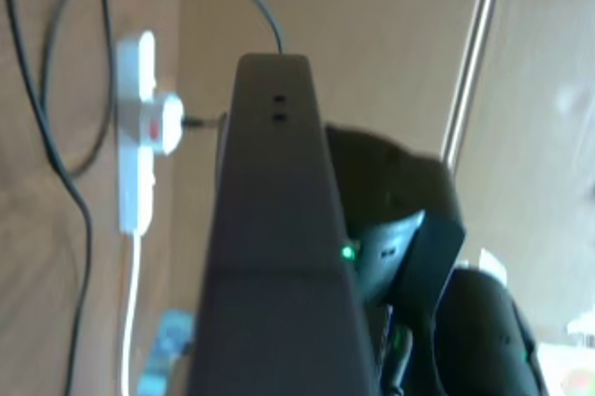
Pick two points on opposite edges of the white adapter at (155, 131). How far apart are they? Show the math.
Physical size ≈ 6.0 cm
Endpoints: (119, 133), (180, 131)
Apparent size = √((180 − 119)² + (133 − 131)²) = 61 px
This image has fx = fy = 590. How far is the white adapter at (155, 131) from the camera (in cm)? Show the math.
Distance = focal length × physical size ÷ apparent size = 590 × 6.0 ÷ 61 = 58.0 cm
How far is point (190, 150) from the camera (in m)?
0.967
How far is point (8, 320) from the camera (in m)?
0.364
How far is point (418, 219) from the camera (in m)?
0.207
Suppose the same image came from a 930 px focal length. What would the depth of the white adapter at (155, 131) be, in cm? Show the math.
Distance = focal length × physical size ÷ apparent size = 930 × 6.0 ÷ 61 = 91.5 cm
